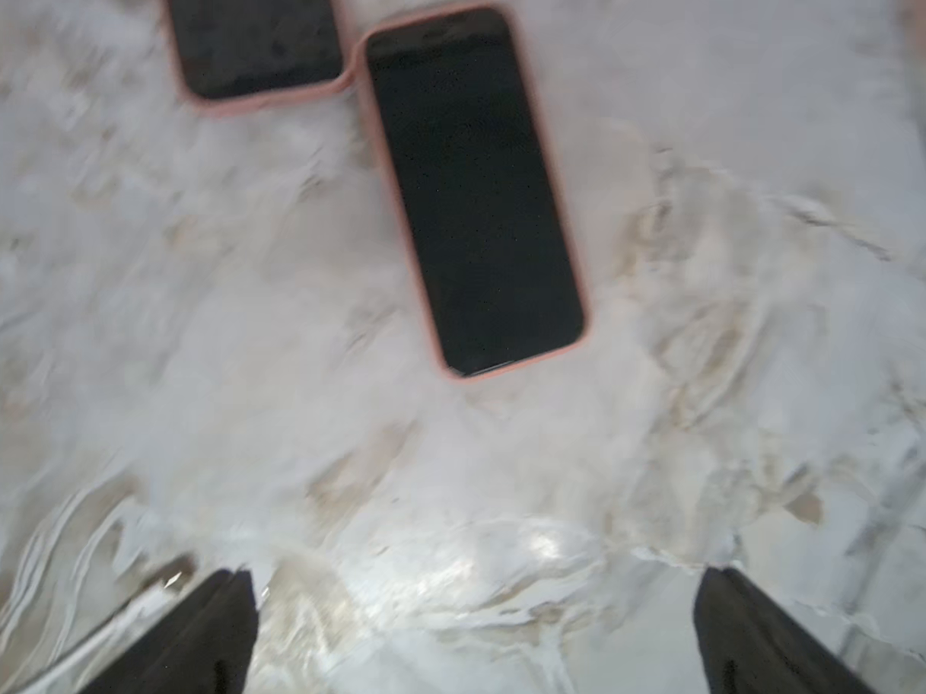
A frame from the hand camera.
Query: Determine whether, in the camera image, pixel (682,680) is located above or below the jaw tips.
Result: Below.
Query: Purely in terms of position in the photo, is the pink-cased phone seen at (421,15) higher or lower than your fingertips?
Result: Higher.
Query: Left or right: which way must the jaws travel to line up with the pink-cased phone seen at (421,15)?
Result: Left.
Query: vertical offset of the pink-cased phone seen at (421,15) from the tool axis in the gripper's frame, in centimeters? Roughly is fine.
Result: 9 cm up.
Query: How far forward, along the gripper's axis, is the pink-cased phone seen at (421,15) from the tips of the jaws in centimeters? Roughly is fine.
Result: About 19 cm.
